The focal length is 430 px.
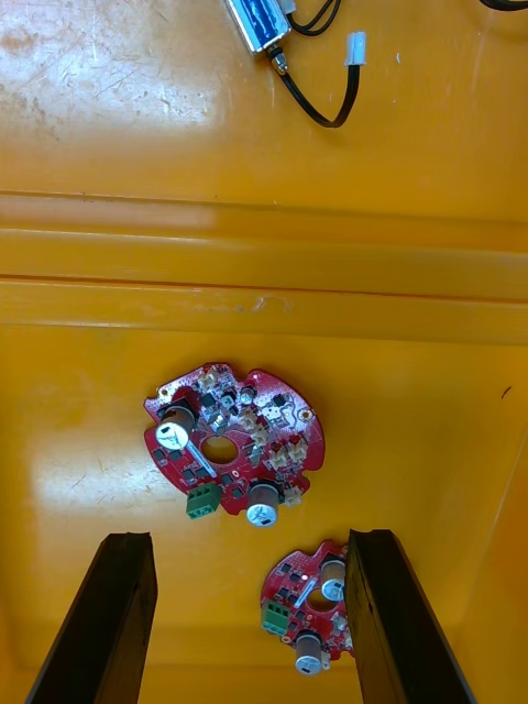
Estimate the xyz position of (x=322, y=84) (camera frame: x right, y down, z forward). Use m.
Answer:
(0.028, -0.104, 0.174)

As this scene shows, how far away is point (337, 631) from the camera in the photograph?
0.273m

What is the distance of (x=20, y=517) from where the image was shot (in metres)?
0.250

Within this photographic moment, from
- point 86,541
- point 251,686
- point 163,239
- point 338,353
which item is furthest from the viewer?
point 251,686

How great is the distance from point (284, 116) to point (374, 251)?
8.2 cm

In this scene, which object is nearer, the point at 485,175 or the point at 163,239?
the point at 163,239

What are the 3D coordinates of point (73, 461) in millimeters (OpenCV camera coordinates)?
(-99, 66, 236)

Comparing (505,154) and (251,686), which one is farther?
(251,686)

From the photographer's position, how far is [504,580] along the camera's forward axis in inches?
9.88

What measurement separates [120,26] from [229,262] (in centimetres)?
11.0

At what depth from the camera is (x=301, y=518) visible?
25.3cm

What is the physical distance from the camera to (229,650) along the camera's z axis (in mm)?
294

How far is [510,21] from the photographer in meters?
0.167

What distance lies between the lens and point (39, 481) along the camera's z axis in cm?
24.0

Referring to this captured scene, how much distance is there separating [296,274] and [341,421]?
118 millimetres

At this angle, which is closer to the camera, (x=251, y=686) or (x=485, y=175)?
(x=485, y=175)

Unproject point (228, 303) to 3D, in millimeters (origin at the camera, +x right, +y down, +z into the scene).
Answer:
(-8, -12, 139)

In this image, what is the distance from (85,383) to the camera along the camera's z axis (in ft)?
0.717

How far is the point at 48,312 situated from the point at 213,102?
0.353 feet

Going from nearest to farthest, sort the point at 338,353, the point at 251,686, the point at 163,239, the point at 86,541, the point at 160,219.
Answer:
the point at 163,239 < the point at 160,219 < the point at 338,353 < the point at 86,541 < the point at 251,686

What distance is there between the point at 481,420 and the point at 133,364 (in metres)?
0.186

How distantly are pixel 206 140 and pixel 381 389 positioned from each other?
145 millimetres

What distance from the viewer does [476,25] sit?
168 mm
